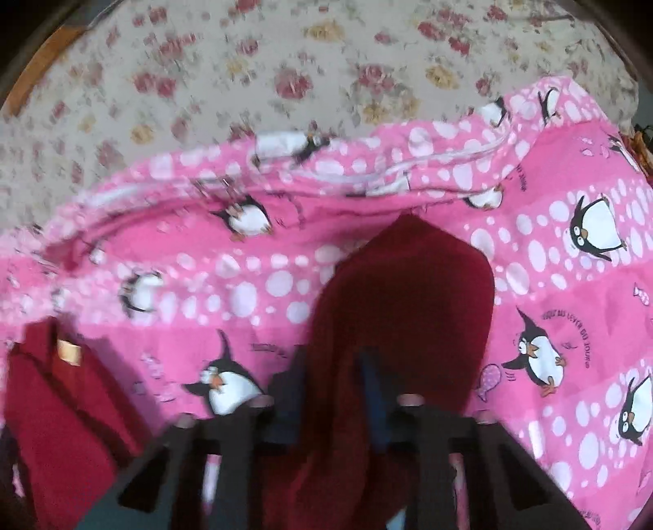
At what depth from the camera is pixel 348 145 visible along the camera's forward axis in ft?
0.469

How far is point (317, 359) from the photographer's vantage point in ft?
0.376

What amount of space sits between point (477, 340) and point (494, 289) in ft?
0.141

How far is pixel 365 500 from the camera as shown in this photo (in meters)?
0.079

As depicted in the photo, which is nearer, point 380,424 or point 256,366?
point 380,424

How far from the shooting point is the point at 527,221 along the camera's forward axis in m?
0.136

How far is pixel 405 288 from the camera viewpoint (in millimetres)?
132

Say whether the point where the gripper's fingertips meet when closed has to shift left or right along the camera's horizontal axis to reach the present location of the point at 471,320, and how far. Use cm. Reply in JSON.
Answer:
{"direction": "right", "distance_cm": 7.8}

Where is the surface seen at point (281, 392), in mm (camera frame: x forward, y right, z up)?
(88, -18, -39)

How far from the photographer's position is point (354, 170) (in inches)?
5.82

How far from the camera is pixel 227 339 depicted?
136mm

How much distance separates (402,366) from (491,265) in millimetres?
101

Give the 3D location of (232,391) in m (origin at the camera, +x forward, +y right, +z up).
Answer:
(0.121, -0.052, -0.055)

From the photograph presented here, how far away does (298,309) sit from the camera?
0.148 m

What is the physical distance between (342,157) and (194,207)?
0.380 feet

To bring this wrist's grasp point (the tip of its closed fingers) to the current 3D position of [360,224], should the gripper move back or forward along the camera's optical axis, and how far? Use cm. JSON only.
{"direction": "forward", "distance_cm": 4.4}

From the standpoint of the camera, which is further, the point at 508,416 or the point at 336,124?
the point at 336,124

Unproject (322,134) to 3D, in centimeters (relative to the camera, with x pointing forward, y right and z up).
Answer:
(15.8, -0.4, 11.2)

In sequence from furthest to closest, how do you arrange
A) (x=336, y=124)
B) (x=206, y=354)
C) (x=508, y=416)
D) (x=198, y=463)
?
(x=336, y=124), (x=206, y=354), (x=508, y=416), (x=198, y=463)

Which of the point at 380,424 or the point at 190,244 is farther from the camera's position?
the point at 190,244

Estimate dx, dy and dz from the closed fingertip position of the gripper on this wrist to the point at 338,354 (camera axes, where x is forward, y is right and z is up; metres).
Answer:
(-0.011, 0.003, 0.005)

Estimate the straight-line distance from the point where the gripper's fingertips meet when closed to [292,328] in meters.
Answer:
0.029

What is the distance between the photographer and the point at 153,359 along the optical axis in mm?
136

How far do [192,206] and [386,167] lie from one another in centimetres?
14.5

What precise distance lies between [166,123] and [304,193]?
0.146 m

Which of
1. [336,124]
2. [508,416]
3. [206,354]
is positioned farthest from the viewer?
[336,124]

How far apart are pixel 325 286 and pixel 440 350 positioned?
0.241ft
